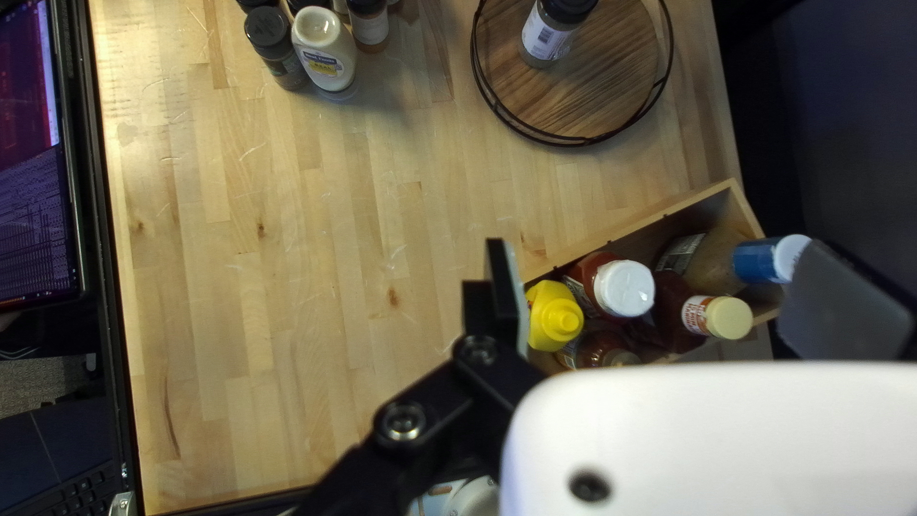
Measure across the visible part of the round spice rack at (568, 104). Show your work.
Physical span ≈ 24.7 cm
Edges: (473, 73), (669, 73)
Span in the image = 669 − 473 = 196 px
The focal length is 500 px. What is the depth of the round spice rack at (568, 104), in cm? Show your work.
Depth = focal length × physical span / span in the image = 500 × 24.7 / 196 = 63.0 cm
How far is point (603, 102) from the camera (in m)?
0.60
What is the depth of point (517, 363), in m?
0.11
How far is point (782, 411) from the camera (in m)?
0.08
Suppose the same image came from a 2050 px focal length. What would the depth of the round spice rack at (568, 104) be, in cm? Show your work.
Depth = focal length × physical span / span in the image = 2050 × 24.7 / 196 = 258.3 cm
